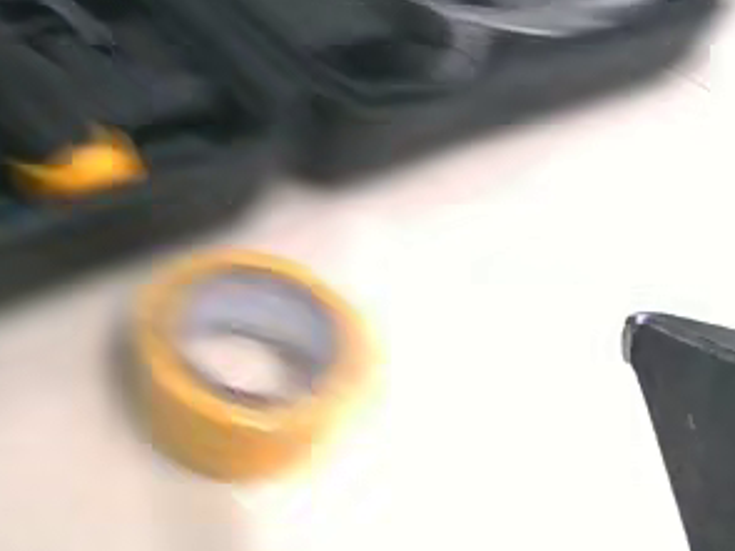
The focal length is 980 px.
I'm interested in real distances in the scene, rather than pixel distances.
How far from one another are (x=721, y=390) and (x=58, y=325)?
0.474 ft

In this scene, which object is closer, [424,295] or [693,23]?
[424,295]

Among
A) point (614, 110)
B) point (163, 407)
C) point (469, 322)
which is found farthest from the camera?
point (614, 110)

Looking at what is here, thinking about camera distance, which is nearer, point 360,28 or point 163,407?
point 163,407

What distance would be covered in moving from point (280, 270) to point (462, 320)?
51mm

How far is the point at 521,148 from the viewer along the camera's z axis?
29.2cm

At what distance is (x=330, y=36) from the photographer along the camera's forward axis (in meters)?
0.26

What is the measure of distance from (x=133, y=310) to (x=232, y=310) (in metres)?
0.02

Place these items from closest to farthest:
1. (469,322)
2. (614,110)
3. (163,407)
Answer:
(163,407) → (469,322) → (614,110)

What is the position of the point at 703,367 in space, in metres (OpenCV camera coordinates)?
(0.029, 0.008, 0.091)

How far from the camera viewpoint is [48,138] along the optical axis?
202mm

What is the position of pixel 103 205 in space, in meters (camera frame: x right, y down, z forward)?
(-0.054, -0.014, 0.192)

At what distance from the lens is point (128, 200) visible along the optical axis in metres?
0.20

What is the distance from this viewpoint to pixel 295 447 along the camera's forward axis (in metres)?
0.18

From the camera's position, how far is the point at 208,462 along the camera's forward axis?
18.2cm

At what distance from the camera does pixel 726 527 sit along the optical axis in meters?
0.09

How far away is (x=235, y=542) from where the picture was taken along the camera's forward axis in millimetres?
177

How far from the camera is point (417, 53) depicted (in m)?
0.28

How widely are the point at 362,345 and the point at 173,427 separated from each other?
0.138 ft

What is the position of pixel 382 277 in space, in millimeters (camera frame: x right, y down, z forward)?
(2, 0, 235)

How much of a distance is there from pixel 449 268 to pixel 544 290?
2.5 cm

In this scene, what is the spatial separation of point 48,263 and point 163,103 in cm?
6.0

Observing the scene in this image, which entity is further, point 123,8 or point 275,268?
point 123,8
